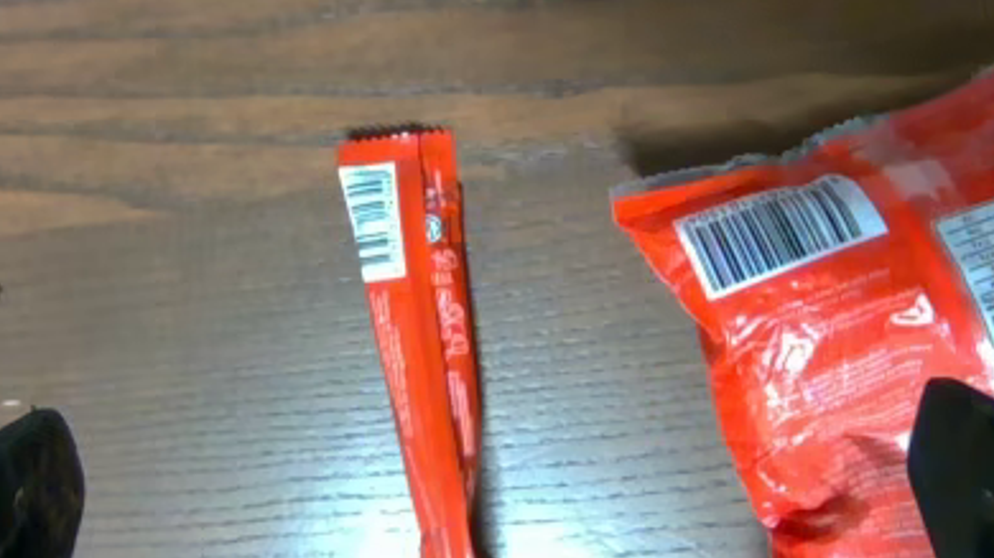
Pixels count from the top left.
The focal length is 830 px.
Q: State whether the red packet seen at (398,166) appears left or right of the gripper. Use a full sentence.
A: The lateral correction needed for the red packet seen at (398,166) is to the left.
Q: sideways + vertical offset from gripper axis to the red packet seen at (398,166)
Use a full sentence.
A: The in-plane displacement from the gripper axis to the red packet seen at (398,166) amounts to 0.022 meters left and 0.026 meters down.
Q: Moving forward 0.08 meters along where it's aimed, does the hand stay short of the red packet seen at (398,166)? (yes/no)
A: Yes
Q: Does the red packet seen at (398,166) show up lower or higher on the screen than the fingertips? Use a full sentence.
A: The red packet seen at (398,166) is higher in the image.
